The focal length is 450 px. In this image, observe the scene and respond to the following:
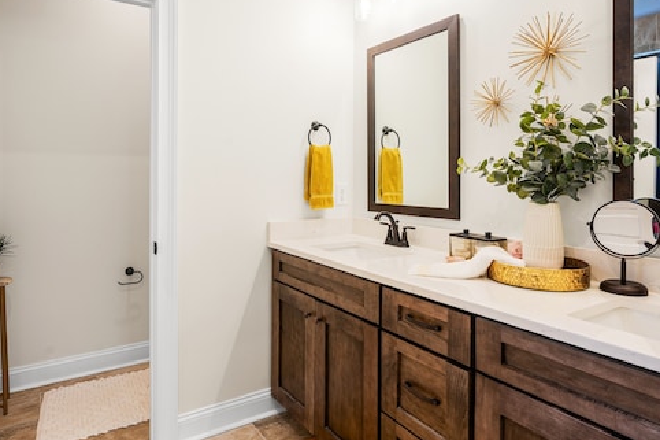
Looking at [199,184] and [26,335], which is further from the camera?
[26,335]

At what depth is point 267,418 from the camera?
236cm

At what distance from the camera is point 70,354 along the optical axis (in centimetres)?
276

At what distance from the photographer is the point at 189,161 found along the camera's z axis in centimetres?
206

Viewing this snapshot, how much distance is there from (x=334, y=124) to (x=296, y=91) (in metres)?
0.29

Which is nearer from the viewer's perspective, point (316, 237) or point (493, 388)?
point (493, 388)

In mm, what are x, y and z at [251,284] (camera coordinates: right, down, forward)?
(-402, 325, 2297)

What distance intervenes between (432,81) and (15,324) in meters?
2.66

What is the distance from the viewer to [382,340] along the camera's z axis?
1.59 meters

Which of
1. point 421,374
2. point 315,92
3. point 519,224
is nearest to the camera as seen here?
point 421,374

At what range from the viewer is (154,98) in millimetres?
1989

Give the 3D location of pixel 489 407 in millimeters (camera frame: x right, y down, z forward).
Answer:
(418, 493, 1229)

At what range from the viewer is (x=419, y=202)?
2.23 meters

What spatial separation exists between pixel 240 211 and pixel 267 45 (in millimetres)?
851

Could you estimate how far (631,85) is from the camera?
1453 mm

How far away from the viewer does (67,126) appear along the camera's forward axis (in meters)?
2.67

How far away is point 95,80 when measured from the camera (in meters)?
2.74

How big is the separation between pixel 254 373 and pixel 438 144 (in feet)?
4.81

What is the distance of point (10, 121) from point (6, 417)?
1595 mm

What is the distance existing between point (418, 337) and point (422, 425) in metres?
0.26

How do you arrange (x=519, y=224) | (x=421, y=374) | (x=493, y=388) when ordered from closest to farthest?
(x=493, y=388) < (x=421, y=374) < (x=519, y=224)

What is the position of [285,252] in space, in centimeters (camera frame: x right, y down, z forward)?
(-22, 16, 218)

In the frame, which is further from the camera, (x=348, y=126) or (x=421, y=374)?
(x=348, y=126)
